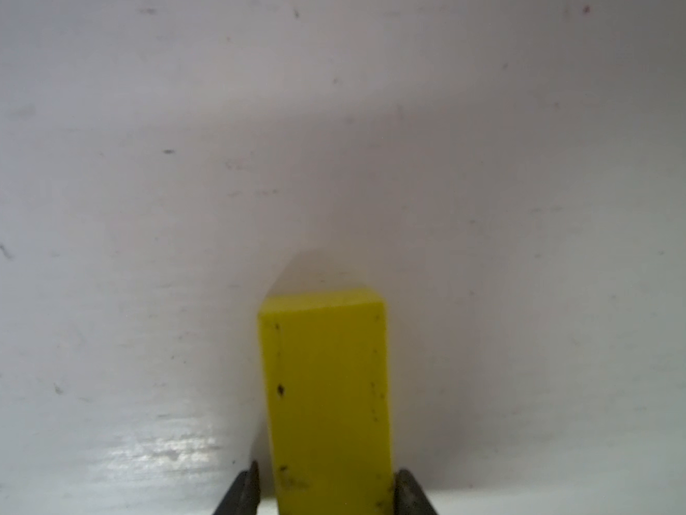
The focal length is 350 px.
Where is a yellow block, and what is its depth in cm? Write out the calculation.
Pixel: (322, 333)
Edge pixels: (271, 451), (390, 446)
Apparent size = √((390 − 271)² + (451 − 446)²) = 119 px
True size ≈ 2.7 cm
Distance = focal length × true size / apparent size = 350 × 2.7 / 119 = 7.9 cm
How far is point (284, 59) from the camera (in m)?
0.076
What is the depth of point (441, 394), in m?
0.095
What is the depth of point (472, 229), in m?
0.086
